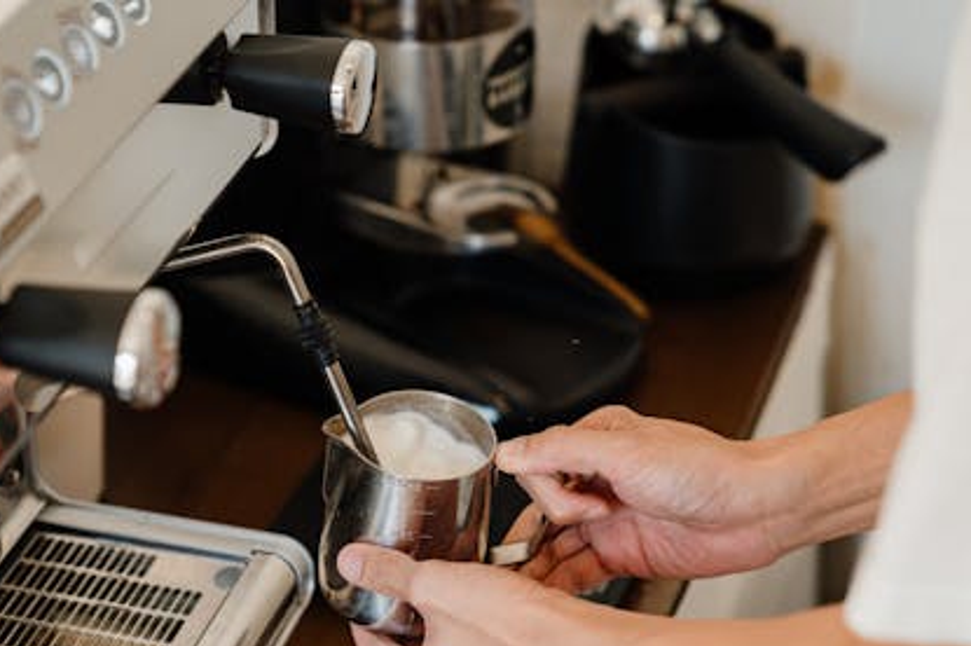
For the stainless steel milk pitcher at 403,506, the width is 0.08 meters.
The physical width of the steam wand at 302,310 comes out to 0.01 meters.
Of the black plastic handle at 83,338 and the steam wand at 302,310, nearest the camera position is the black plastic handle.
